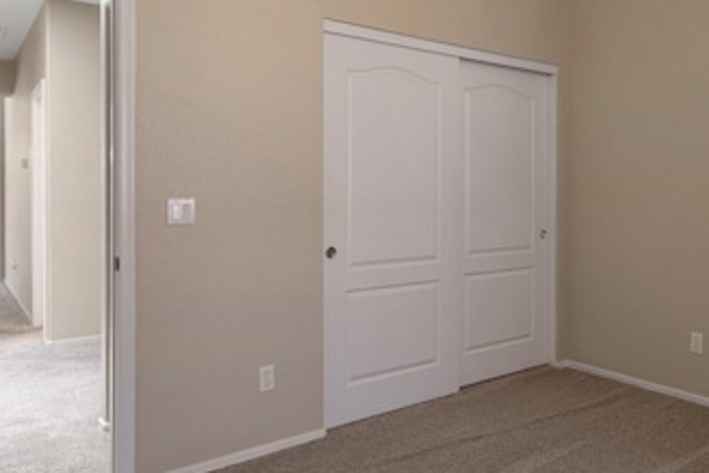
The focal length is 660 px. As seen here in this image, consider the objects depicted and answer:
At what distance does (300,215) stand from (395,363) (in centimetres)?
104

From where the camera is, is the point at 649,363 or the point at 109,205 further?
the point at 649,363

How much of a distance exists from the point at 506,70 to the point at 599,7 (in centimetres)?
75

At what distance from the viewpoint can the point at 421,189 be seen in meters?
3.71

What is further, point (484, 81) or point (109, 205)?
point (484, 81)

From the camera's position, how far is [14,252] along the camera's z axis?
25.9 ft

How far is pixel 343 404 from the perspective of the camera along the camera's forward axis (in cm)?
348

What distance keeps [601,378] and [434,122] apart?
1968 mm

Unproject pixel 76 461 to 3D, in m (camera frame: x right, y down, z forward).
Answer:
(-1.22, 1.00, 3.25)

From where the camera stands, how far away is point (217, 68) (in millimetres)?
2922

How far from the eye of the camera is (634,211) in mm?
3941

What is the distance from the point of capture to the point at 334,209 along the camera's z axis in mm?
3387

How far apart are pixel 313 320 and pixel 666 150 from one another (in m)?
2.29

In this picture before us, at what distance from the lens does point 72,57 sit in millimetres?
5429

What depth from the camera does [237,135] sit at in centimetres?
300

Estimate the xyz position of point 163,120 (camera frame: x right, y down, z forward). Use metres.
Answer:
(-0.76, -0.48, 2.82)

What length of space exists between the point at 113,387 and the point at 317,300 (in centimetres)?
95

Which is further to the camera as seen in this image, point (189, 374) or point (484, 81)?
point (484, 81)

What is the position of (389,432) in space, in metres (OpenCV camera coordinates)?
(0.19, 0.97, 3.37)

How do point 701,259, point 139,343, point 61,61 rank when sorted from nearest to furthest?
point 139,343 < point 701,259 < point 61,61

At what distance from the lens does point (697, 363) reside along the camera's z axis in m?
3.67

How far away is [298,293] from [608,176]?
2.17 m

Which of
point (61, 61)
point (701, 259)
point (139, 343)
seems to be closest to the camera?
point (139, 343)
